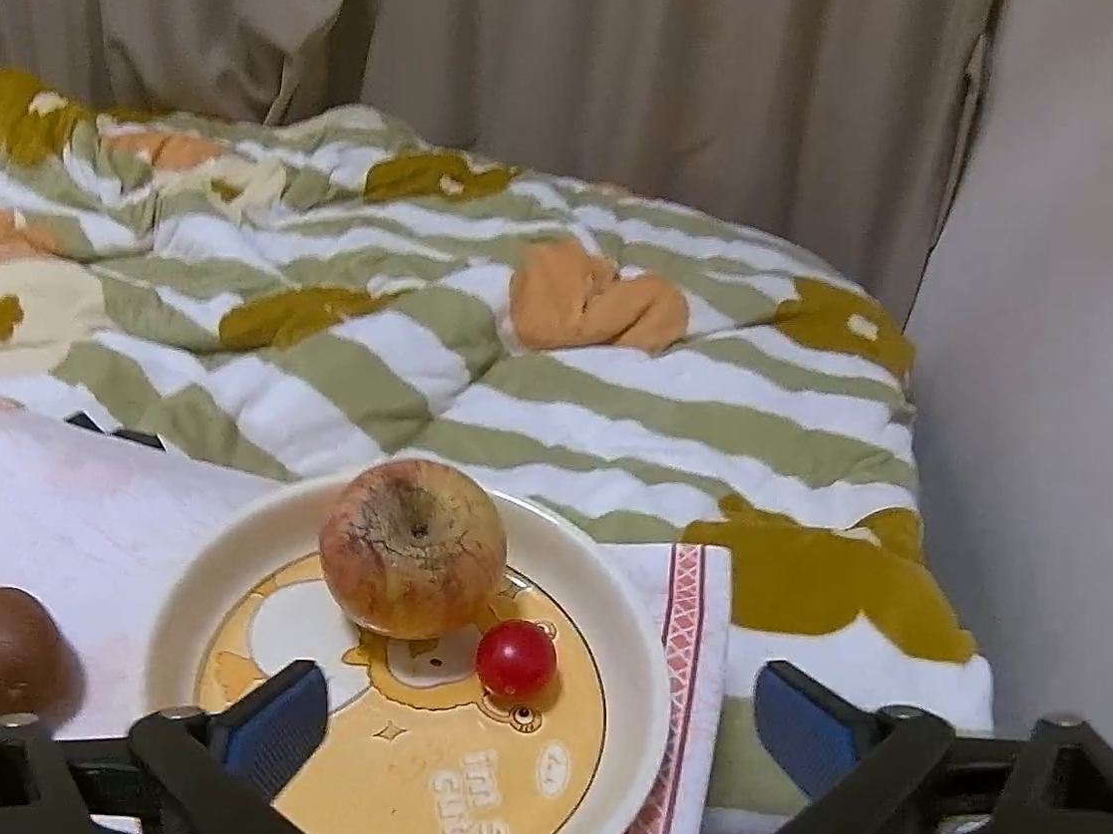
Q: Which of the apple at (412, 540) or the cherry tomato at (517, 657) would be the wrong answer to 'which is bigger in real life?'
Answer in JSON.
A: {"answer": "the cherry tomato"}
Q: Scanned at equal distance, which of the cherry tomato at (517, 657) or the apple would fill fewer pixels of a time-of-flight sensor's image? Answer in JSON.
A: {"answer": "the cherry tomato"}
